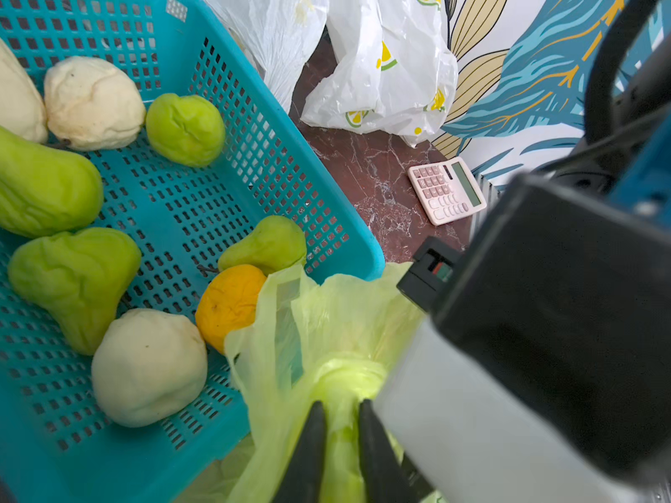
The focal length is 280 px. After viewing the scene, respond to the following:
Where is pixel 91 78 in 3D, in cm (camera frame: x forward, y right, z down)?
(24.4, -20.8, -13.9)

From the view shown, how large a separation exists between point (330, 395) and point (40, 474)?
14.0cm

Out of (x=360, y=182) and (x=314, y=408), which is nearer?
(x=314, y=408)

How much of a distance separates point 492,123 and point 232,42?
554 millimetres

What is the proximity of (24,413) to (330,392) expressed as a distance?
0.500 ft

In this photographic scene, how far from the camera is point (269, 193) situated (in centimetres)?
32.6

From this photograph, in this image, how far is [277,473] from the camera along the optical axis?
0.096 m

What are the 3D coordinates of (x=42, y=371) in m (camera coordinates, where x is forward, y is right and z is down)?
(0.166, -0.169, 0.065)

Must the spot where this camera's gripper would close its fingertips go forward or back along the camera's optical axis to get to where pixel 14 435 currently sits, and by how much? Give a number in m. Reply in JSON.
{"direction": "forward", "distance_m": 0.033}

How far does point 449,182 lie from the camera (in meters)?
0.562

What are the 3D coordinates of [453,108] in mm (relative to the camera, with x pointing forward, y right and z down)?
(621, 264, -298)

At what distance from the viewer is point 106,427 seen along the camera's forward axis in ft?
0.610

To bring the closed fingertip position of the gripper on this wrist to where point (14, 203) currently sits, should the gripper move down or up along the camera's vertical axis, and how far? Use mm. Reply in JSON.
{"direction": "up", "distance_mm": 81}

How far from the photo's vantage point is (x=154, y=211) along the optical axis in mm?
292

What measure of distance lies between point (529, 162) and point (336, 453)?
0.757 meters

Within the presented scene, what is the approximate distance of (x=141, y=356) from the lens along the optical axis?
18.6cm

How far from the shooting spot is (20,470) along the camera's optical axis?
0.126m

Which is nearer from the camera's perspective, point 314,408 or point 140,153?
point 314,408

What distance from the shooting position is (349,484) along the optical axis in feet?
0.254

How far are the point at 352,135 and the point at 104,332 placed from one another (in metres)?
0.439

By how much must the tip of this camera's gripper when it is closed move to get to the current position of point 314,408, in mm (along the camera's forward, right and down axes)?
(-8, -9, -5)

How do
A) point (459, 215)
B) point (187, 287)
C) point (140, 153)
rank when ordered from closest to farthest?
point (187, 287), point (140, 153), point (459, 215)

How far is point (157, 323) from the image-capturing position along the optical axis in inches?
7.92

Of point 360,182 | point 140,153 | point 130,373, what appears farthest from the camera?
point 360,182

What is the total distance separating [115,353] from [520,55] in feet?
2.331

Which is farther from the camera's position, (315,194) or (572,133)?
(572,133)

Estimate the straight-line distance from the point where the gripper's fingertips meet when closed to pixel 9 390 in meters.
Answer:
0.162
